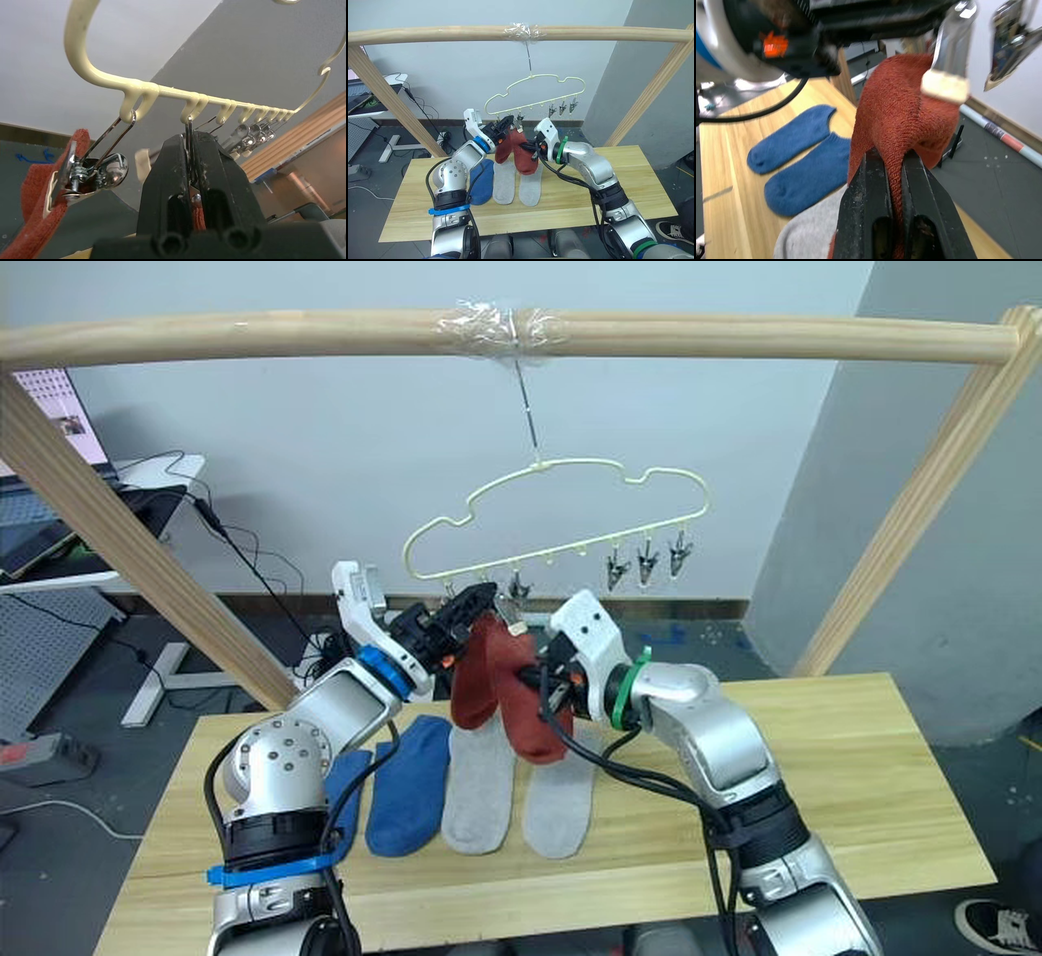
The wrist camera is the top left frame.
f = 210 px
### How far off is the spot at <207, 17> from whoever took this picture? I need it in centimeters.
roughly 85.9 cm

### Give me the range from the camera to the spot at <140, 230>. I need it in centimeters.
roughly 6.0 cm

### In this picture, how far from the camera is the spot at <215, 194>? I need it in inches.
roughly 2.5 in

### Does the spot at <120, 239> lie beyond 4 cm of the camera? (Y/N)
Y

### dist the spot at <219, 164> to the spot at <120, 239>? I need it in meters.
roughly 0.038 m

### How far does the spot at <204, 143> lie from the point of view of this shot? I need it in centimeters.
roughly 8.7 cm

